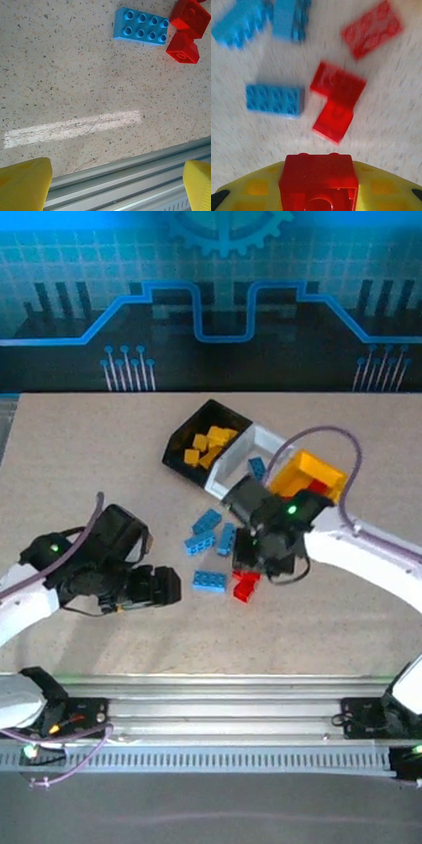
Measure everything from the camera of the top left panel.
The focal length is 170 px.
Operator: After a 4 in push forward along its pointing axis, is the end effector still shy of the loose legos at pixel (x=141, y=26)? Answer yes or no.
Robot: Yes.
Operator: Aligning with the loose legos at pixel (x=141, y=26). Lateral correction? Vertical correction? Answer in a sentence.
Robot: The alignment correction needed for the loose legos at pixel (x=141, y=26) in the tool frame is 1.1 in to the right and 2.5 in up.
